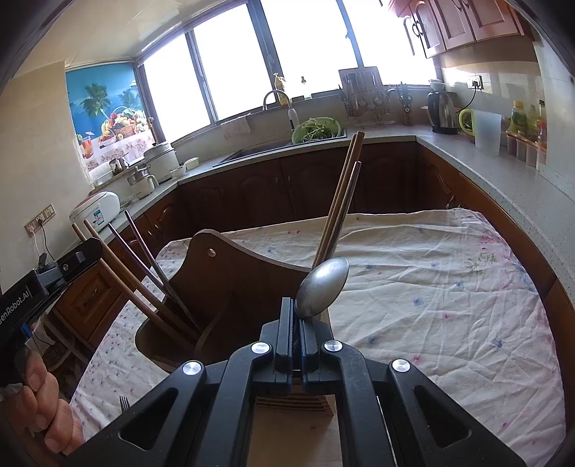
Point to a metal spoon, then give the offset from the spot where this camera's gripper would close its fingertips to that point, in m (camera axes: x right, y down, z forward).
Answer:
[323, 287], offset (0.013, -0.018, -0.030)

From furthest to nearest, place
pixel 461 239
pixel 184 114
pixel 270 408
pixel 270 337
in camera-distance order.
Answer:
1. pixel 184 114
2. pixel 461 239
3. pixel 270 408
4. pixel 270 337

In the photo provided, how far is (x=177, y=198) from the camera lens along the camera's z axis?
1297mm

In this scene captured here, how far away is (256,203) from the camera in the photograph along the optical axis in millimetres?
1286

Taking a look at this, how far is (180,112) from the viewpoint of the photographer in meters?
1.680

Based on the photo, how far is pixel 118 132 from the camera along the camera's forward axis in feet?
4.321

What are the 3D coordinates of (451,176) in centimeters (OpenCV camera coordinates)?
(53.7, -23.5, 57.9)

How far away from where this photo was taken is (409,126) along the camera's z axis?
1.079m

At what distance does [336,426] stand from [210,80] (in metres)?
2.275

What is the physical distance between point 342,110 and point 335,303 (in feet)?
4.804

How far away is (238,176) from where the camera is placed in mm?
1196

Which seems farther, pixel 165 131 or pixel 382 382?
pixel 165 131

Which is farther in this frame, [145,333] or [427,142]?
[427,142]

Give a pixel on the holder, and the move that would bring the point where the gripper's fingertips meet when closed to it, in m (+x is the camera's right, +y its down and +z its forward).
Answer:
(230, 287), offset (-0.047, -0.005, 0.030)

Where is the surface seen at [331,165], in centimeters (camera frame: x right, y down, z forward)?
(20.1, -41.1, 105.8)

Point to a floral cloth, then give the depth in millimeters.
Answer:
[449,287], 252 millimeters

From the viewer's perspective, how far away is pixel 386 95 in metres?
1.046

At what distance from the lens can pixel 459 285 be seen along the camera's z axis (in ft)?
0.816

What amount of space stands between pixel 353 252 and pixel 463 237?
0.211 meters

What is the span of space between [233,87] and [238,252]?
6.566ft
